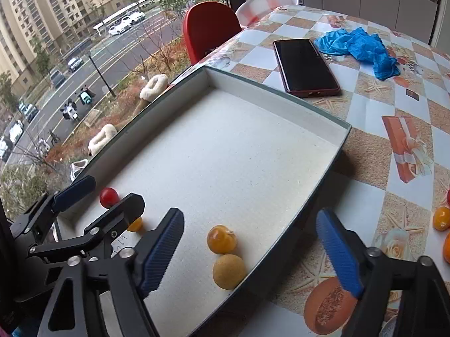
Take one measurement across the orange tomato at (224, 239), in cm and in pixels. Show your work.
Real size ≈ 2.3 cm
Edge pixels: (206, 239), (237, 239)
Size in pixels = 237 - 206 = 31 px
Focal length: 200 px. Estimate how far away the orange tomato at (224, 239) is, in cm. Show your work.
Depth = focal length · real size / size in pixels = 200 · 2.3 / 31 = 14.8 cm
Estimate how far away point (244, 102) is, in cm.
25.3
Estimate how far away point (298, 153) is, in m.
0.201
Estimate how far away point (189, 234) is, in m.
0.167
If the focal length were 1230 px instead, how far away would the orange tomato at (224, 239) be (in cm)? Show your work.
Depth = focal length · real size / size in pixels = 1230 · 2.3 / 31 = 91.3 cm
